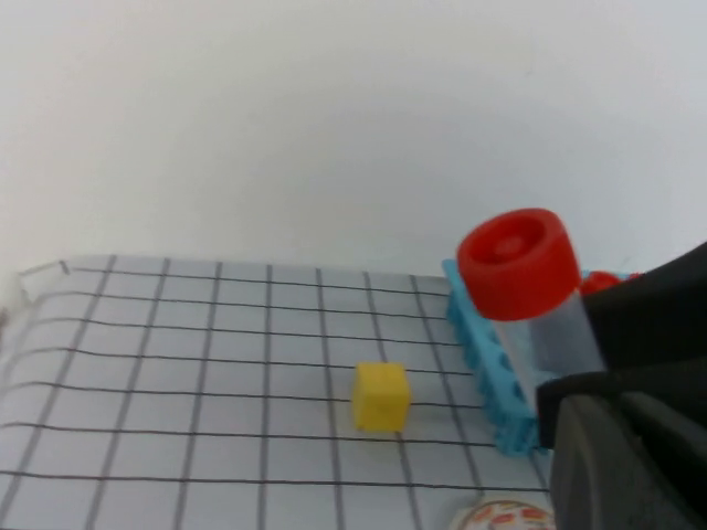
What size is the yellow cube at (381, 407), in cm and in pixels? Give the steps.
Physical size ≈ 5.1 cm
Edge pixels: (381, 362), (381, 432)
Size in the image = 432 - 362 = 70 px
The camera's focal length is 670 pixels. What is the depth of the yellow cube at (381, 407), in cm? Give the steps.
Depth = focal length * physical size / size in the image = 670 * 5.1 / 70 = 48.8 cm
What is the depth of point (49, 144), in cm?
60.1
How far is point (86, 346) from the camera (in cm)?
53.8
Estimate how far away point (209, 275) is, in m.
0.66
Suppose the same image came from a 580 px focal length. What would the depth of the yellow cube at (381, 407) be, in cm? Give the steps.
Depth = focal length * physical size / size in the image = 580 * 5.1 / 70 = 42.3 cm
